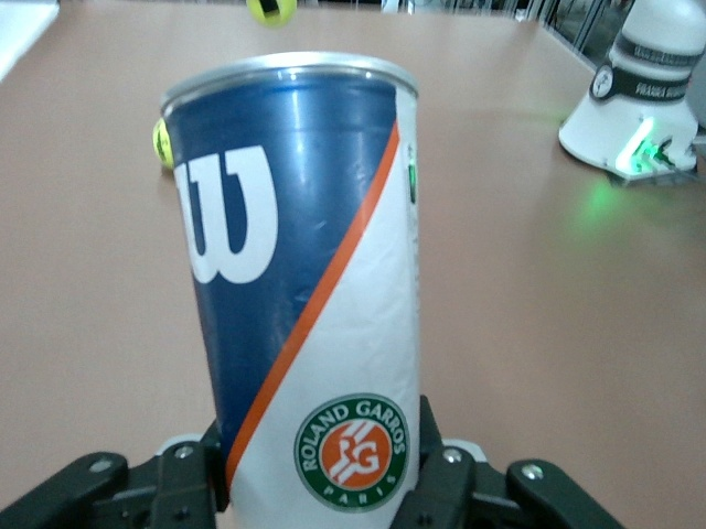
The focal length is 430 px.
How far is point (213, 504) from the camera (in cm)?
9.1
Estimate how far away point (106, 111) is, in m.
0.695
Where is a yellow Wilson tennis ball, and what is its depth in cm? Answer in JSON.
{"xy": [158, 140], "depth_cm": 56.9}
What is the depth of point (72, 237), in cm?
50.5
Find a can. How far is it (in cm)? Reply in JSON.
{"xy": [295, 143], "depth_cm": 9.4}
